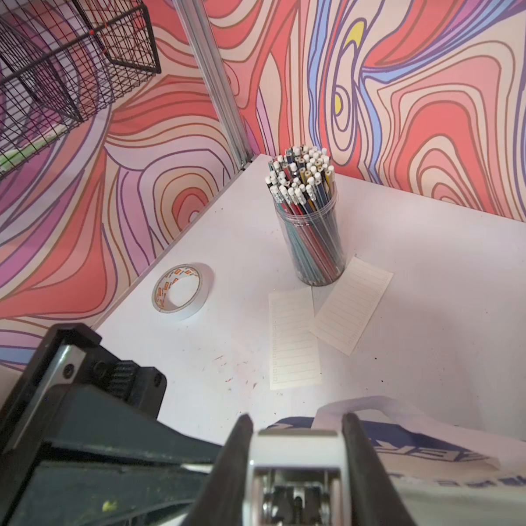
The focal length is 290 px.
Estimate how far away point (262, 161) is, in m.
0.698
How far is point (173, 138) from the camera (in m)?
0.588
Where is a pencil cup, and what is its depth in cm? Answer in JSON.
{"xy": [310, 231], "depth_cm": 37.9}
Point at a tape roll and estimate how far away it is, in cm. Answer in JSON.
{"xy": [182, 289], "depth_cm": 50.6}
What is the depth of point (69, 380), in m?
0.131
